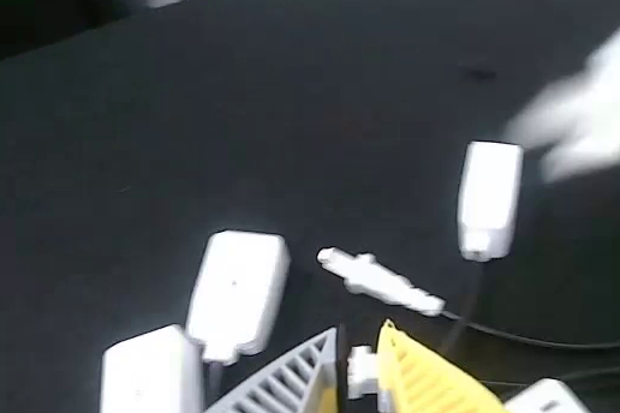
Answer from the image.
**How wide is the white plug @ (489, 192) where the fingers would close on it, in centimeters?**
2.5 cm.

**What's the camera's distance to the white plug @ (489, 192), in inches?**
9.8 in.

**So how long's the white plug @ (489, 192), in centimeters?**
5.9 cm.

